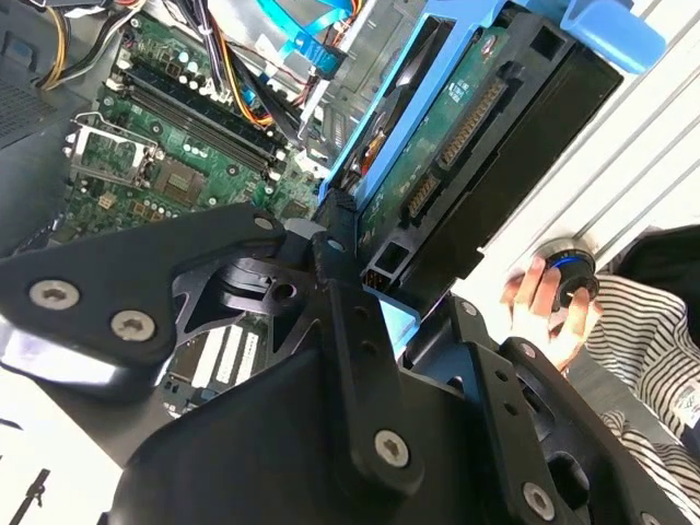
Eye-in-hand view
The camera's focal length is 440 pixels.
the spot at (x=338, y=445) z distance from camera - 2.5 in.
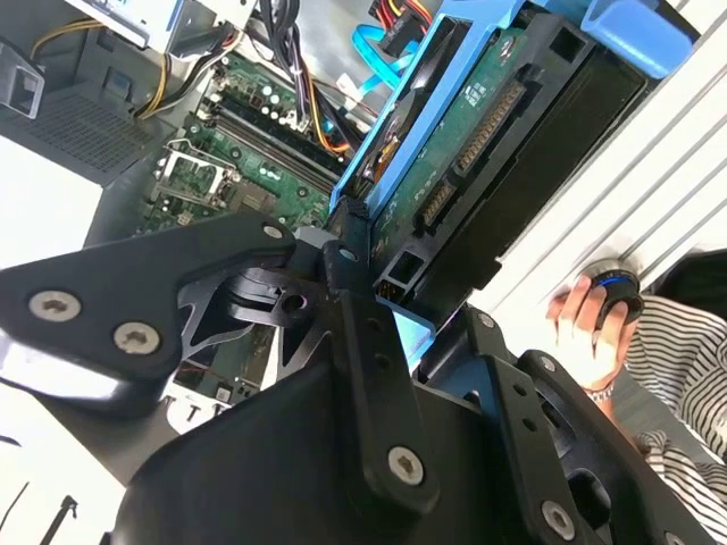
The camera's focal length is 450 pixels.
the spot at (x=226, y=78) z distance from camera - 15.8 in.
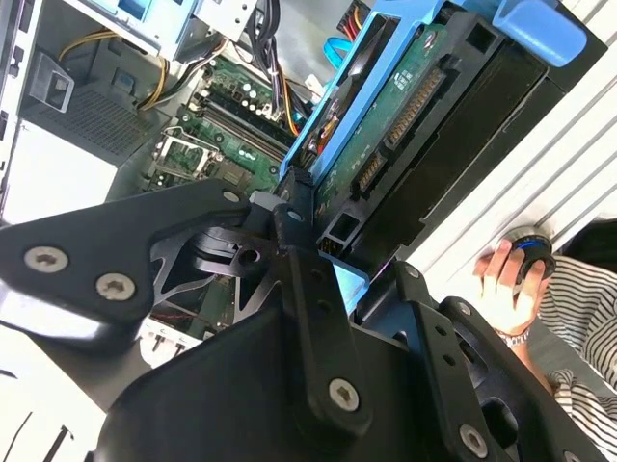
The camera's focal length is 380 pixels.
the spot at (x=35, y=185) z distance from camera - 13.1 in.
